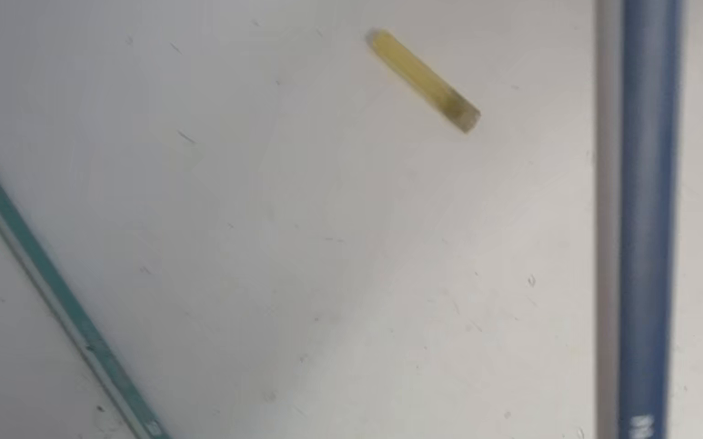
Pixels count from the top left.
is the spot at pixel column 485, row 276 behind the spot at pixel column 39, row 115 depth-wise
Write 1 for yes and 0 for no.
0
Estimate how far from the lens the spot at pixel column 361, row 96 is. [inches]
10.2 inches.
what depth is the spot at pixel column 241, row 245 at
[inches]
10.0 inches.
